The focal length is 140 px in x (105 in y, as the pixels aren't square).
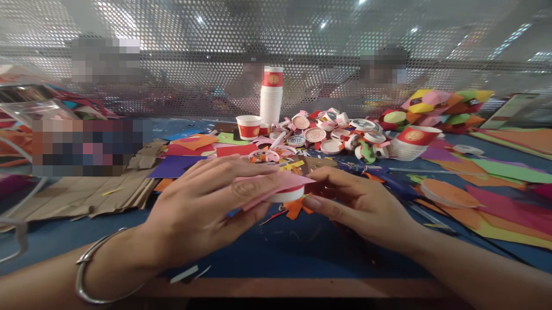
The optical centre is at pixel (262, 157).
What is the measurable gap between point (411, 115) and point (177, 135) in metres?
0.78

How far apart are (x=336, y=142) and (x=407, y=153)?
0.16 metres

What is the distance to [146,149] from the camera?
13.04 inches

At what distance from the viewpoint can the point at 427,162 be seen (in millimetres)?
355

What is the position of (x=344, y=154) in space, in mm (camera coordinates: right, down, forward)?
(218, -10, 372)

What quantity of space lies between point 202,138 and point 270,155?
0.21m

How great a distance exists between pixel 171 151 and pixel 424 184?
545mm

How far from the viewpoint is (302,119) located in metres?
0.39

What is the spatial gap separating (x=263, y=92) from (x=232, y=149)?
10.45 inches

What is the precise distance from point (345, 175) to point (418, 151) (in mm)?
340

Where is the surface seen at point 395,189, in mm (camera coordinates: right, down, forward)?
(238, 79, 252)

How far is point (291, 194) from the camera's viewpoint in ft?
0.43

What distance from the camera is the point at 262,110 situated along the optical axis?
1.579ft

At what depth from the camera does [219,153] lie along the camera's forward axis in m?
0.35

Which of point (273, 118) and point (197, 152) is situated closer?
point (197, 152)

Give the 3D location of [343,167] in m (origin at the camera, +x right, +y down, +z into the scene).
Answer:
(0.169, 0.029, 0.294)

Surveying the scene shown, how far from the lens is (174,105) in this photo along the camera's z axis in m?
0.58

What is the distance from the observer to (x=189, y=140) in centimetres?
39.4

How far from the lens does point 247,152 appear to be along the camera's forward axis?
359mm
